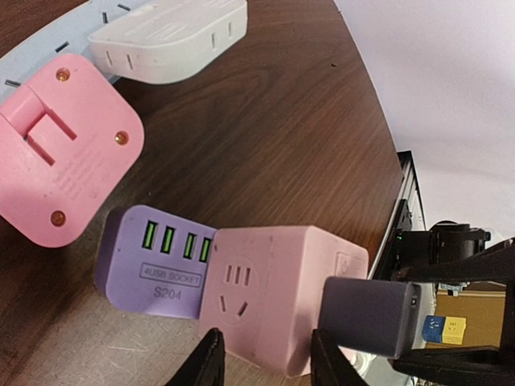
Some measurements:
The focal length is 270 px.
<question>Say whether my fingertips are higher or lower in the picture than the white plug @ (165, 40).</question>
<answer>Lower</answer>
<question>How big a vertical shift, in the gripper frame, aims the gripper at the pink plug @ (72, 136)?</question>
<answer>Up 8 centimetres</answer>
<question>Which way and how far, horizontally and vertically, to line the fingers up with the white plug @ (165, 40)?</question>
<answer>Left 4 centimetres; up 10 centimetres</answer>
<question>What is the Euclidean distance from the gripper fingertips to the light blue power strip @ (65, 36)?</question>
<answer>Approx. 16 centimetres</answer>
